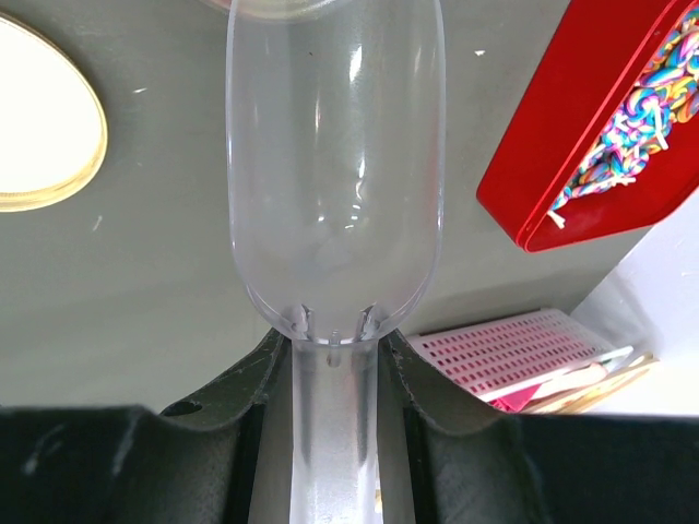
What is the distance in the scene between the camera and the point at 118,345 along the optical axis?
301 mm

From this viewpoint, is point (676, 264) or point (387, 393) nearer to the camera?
point (387, 393)

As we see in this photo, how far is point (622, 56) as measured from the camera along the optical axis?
21.7 centimetres

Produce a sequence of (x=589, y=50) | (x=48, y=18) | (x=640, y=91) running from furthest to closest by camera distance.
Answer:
(x=640, y=91) > (x=589, y=50) > (x=48, y=18)

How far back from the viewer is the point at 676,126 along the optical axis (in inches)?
14.04

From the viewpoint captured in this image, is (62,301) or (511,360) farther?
(511,360)

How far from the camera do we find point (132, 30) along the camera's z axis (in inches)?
6.49

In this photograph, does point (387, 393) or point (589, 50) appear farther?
point (589, 50)

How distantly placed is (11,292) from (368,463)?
8.79 inches

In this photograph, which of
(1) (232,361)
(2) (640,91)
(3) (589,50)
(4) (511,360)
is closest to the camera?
(3) (589,50)

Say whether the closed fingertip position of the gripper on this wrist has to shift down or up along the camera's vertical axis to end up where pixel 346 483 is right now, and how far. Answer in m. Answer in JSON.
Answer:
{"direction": "down", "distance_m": 0.044}

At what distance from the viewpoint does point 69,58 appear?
16.2cm

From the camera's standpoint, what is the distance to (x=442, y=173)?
292mm

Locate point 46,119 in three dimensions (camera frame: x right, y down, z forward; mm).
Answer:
(-124, -60, 173)

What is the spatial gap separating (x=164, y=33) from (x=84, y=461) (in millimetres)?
184

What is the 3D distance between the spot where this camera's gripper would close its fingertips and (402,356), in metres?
0.049

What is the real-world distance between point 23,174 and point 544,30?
279 mm

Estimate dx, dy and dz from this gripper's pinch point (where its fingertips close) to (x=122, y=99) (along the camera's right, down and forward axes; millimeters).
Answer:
(-94, -92, 34)

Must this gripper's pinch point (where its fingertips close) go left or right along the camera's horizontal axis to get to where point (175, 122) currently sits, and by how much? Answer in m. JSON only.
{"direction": "left", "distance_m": 0.078}

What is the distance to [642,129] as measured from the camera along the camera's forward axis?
0.324 meters

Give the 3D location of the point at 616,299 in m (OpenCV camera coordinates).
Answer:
(0.388, 0.049, 0.615)

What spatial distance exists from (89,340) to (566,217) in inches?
14.59

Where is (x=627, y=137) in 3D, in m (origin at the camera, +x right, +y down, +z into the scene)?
(0.218, -0.101, 0.332)

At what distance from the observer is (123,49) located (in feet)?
0.554

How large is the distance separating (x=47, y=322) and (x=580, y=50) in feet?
1.153

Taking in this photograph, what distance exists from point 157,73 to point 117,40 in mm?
19

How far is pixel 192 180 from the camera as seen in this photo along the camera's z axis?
8.91 inches
